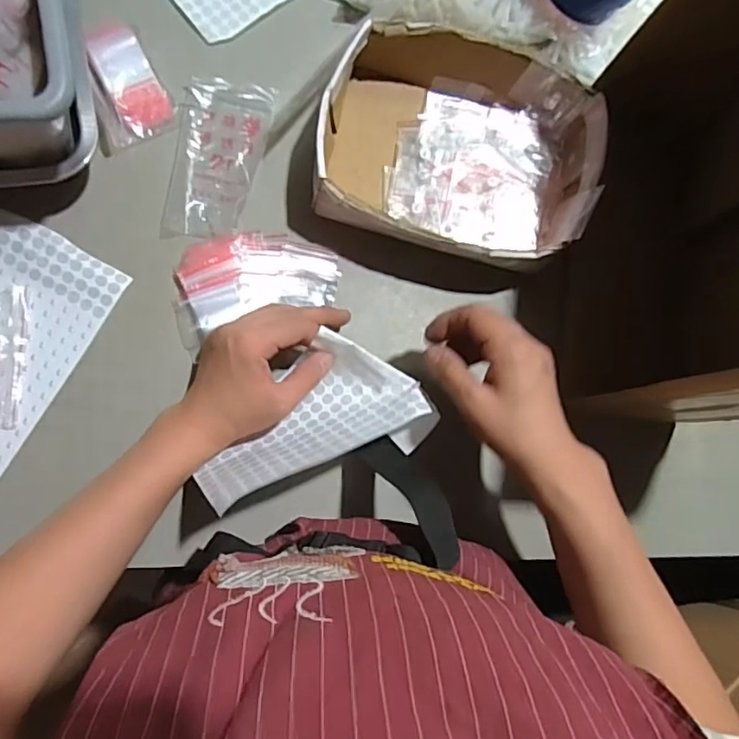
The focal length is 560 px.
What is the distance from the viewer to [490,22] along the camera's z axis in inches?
21.79

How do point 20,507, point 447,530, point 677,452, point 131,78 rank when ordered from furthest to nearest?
point 677,452 → point 131,78 → point 20,507 → point 447,530

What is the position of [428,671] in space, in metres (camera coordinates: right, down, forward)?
(0.022, 0.118, 0.216)

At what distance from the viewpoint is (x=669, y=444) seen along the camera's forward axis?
549 millimetres

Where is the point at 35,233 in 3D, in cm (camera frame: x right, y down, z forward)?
(-27.9, -11.2, 45.9)

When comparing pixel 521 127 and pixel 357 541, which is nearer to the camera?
pixel 357 541

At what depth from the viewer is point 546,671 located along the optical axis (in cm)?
22.9

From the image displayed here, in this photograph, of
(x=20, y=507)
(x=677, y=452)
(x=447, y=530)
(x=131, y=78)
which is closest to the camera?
(x=447, y=530)

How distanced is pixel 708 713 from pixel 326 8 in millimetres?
638

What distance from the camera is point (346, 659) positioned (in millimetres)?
217

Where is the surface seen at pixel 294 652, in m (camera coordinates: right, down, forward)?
(-0.031, 0.113, 0.218)

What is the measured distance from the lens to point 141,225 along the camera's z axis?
0.485 m

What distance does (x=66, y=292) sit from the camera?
462mm

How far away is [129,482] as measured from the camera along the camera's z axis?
1.273 ft

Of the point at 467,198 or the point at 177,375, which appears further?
the point at 467,198

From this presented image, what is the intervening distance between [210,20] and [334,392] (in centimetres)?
36.0

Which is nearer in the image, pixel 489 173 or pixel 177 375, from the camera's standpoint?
pixel 177 375

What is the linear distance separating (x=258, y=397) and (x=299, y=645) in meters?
0.218

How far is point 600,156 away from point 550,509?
1.036 ft

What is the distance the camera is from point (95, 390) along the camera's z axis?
460mm

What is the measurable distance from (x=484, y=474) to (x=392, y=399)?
0.126 metres

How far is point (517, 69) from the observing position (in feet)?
1.692

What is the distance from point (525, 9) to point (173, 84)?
1.106 ft
